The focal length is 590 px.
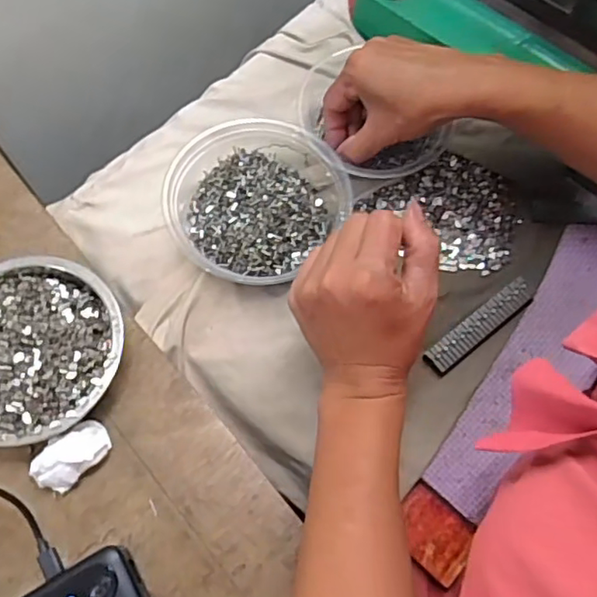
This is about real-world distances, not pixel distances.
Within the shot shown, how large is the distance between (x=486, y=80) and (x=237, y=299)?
228mm

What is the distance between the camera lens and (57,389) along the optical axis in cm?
36.5

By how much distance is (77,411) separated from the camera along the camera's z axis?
0.364m

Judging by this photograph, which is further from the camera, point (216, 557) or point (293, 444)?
point (293, 444)

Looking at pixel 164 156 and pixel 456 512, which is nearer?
pixel 456 512

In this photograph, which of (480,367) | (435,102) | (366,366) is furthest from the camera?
(480,367)

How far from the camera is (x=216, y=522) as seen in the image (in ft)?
1.198

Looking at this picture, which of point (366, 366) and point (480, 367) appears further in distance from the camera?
point (480, 367)

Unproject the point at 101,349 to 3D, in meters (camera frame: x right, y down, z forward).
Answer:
(-0.126, 0.033, 0.379)

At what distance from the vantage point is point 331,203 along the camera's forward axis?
465 mm

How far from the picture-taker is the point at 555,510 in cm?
25.2

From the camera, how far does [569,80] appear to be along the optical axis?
38.2 cm

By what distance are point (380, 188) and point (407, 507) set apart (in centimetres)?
24.1

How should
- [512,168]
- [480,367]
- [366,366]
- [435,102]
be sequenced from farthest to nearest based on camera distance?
[512,168] > [480,367] > [435,102] > [366,366]

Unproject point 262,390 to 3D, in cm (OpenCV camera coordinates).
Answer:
(-2.6, 6.6, 42.6)

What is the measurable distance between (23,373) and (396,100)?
0.298 meters

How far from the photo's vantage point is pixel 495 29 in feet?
1.583

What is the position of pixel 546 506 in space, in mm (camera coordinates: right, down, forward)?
(106, 89, 259)

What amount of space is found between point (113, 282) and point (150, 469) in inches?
6.26

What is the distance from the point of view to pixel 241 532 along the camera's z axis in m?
0.363

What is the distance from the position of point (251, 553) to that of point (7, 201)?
30.9 cm

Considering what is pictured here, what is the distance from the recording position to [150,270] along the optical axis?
0.464 metres
